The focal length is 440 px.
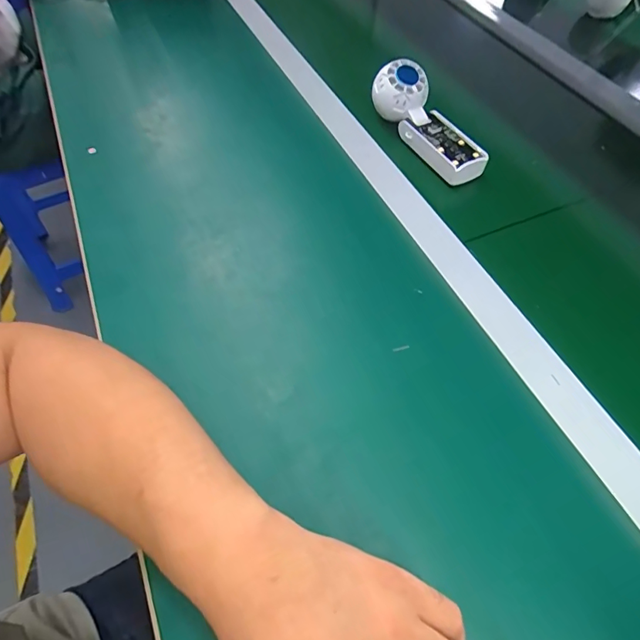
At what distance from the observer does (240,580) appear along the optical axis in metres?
0.201

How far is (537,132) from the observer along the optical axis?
4.598 feet

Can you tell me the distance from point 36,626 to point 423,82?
67.1cm

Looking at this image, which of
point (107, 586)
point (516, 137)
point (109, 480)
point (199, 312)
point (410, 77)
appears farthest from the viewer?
point (516, 137)

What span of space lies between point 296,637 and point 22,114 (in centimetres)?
95.2

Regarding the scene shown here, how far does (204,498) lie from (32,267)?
1.174 m

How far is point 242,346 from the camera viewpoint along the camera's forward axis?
0.366 metres

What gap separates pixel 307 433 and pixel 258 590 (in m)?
0.133

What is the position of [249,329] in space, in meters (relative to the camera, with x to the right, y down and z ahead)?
(-0.061, 0.008, 0.379)

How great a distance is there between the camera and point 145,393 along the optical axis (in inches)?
10.71

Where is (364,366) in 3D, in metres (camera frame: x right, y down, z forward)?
(0.036, 0.037, 0.353)

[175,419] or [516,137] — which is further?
[516,137]

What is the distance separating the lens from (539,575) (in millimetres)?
299

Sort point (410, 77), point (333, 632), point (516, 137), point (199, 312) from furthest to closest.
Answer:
point (516, 137), point (410, 77), point (199, 312), point (333, 632)

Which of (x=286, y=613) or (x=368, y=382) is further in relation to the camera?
(x=368, y=382)

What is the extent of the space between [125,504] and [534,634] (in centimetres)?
26.2

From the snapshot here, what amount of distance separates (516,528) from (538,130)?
4.690 feet

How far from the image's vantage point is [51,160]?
2.821 ft

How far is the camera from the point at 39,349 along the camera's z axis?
281mm

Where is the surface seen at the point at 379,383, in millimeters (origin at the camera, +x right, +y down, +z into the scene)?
(47, 51, 348)

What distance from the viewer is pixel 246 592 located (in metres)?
0.198

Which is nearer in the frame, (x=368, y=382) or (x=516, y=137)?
(x=368, y=382)

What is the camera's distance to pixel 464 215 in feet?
5.455
